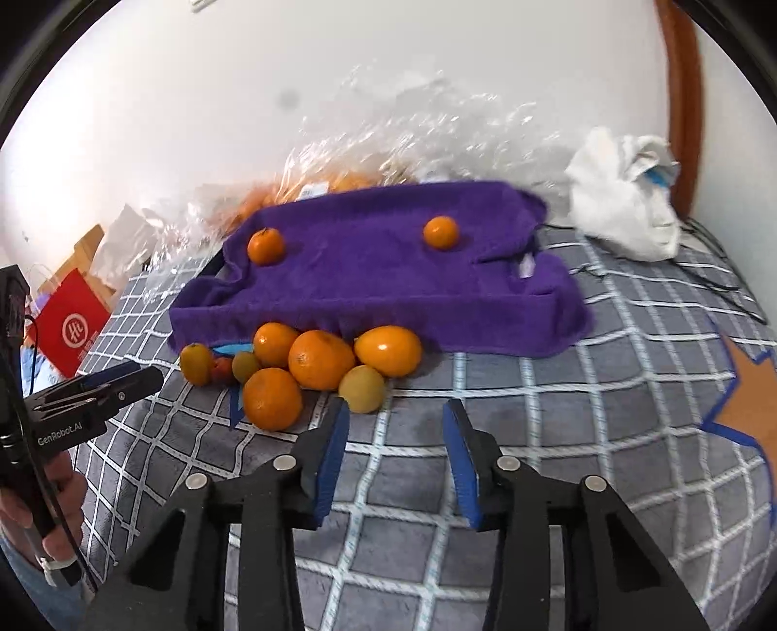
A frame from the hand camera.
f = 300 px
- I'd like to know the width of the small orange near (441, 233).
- 32 mm
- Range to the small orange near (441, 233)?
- 253 mm
